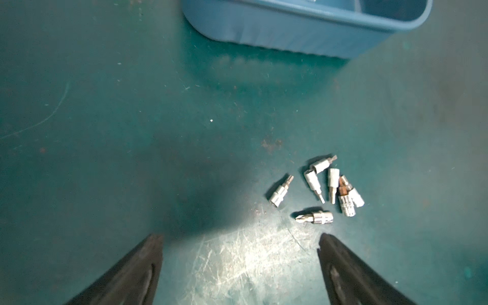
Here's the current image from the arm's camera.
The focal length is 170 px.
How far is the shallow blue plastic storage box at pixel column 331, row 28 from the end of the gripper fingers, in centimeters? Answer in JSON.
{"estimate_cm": 17.2}

